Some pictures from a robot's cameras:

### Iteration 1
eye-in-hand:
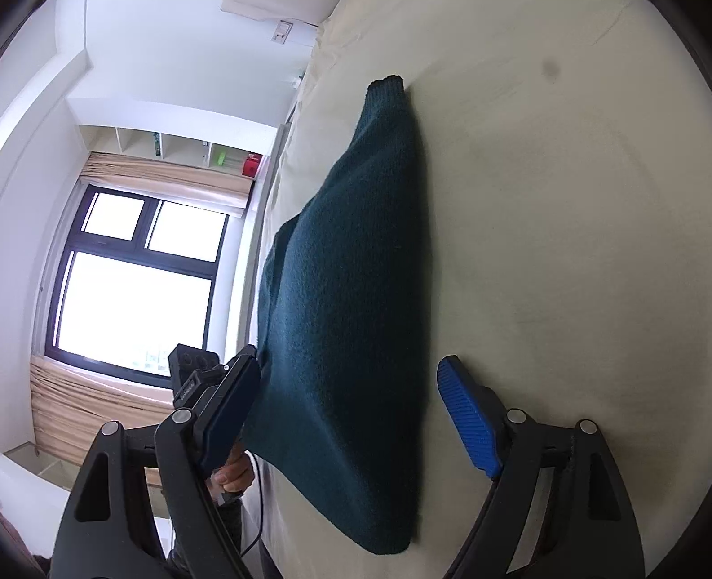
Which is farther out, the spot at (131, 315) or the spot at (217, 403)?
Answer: spot at (131, 315)

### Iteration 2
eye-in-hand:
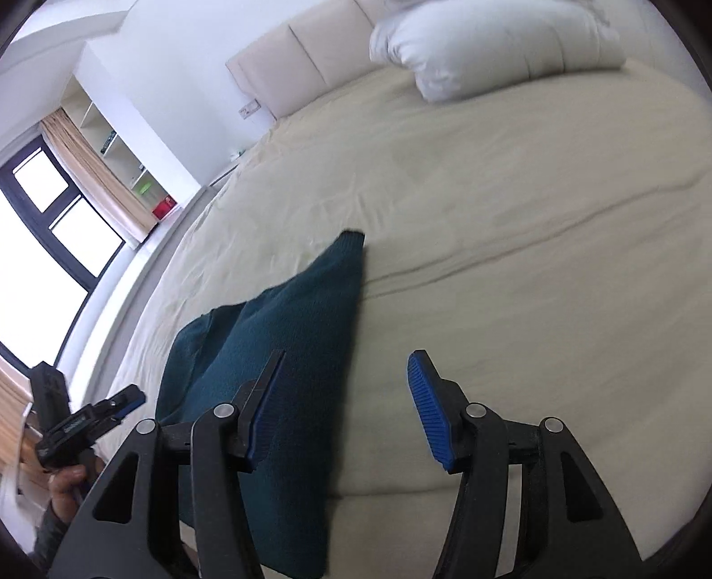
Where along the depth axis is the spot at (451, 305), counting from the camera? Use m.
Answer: 0.23
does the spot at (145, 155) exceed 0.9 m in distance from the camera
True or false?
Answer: True
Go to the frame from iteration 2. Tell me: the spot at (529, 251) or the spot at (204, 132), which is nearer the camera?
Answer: spot at (529, 251)
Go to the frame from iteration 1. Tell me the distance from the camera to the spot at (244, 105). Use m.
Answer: 1.51
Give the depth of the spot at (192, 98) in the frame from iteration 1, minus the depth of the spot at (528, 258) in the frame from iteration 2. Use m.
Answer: 1.08
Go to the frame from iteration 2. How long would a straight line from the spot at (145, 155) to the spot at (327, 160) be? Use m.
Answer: 1.95
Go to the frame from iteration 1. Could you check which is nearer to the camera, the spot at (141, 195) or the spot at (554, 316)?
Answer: spot at (554, 316)
